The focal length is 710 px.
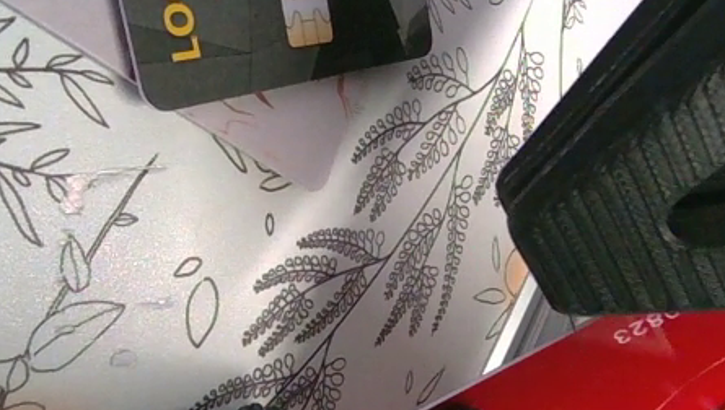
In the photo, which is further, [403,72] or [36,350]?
[403,72]

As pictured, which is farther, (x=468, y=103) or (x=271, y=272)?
(x=468, y=103)

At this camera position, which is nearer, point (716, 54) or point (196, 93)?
point (716, 54)

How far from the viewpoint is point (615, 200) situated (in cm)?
7.1

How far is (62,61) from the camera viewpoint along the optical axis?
0.252 feet

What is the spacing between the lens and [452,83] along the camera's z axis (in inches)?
4.98

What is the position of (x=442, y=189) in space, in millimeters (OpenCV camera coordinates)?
(14, -3, 126)

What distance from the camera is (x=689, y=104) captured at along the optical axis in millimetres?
64

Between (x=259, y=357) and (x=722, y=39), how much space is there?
0.069 metres

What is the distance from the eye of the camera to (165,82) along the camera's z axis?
3.26 inches

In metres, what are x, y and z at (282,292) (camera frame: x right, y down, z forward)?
(-0.011, 0.012, 0.101)

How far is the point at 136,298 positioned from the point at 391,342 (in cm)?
4.8

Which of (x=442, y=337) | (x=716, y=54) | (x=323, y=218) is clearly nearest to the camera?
(x=716, y=54)

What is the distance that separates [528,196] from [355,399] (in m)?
0.051

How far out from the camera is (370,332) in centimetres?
11.4

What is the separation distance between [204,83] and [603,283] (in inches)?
2.06

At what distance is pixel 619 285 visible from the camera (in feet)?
0.252

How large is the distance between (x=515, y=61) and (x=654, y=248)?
0.075 metres

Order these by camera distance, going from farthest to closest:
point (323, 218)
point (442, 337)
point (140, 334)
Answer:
point (442, 337) → point (323, 218) → point (140, 334)

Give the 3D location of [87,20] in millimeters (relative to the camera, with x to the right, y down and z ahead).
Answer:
(-31, -21, 78)

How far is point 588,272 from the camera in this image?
0.251 feet

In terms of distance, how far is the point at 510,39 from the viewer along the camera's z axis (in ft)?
0.457
